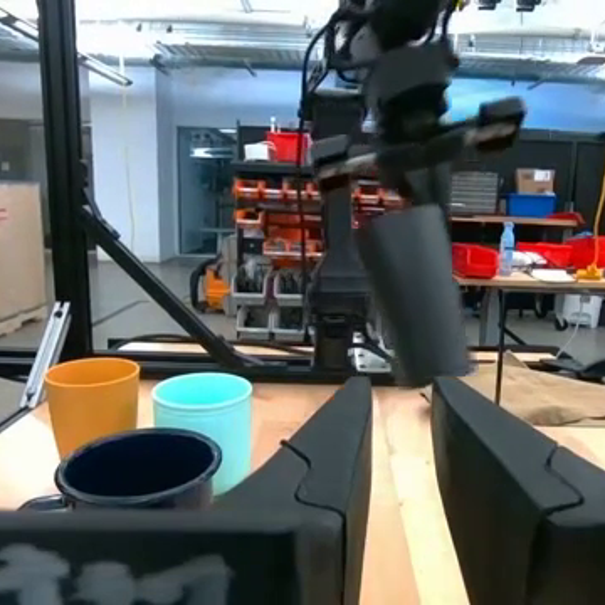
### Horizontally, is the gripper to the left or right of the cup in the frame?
right

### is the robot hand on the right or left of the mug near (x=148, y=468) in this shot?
right

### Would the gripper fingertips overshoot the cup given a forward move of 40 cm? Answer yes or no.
yes

